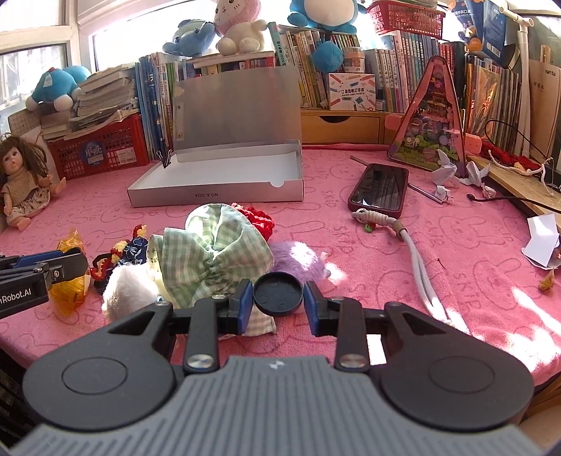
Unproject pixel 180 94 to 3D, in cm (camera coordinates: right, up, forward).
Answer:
(-24.6, 32.4, 57.0)

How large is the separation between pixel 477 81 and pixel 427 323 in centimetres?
73.4

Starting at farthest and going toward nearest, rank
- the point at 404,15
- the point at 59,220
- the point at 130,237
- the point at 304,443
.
1. the point at 404,15
2. the point at 59,220
3. the point at 130,237
4. the point at 304,443

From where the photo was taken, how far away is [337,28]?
541mm

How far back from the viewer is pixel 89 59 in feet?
2.130

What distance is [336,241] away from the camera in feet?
0.993

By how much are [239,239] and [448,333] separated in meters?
0.146

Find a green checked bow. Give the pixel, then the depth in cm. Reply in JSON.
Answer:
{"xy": [214, 253], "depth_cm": 19.1}

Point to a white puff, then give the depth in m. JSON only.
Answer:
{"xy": [126, 291], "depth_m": 0.180}

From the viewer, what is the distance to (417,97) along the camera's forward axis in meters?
0.422

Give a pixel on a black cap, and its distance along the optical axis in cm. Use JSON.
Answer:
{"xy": [278, 294], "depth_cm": 15.1}

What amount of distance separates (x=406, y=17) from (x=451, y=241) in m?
0.604

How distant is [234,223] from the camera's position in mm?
193

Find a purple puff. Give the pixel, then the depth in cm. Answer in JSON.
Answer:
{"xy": [298, 263], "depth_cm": 22.6}

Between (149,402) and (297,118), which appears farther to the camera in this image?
(297,118)

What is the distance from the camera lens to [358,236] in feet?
1.013

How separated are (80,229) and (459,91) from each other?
3.098 ft

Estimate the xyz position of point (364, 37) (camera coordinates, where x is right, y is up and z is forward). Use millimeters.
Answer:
(240, 515, 561)

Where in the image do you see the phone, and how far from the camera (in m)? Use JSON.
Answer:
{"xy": [378, 188], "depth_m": 0.386}

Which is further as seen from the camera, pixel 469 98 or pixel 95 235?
pixel 469 98

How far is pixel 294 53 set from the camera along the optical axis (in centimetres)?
57.2

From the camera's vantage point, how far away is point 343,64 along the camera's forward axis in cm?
55.0
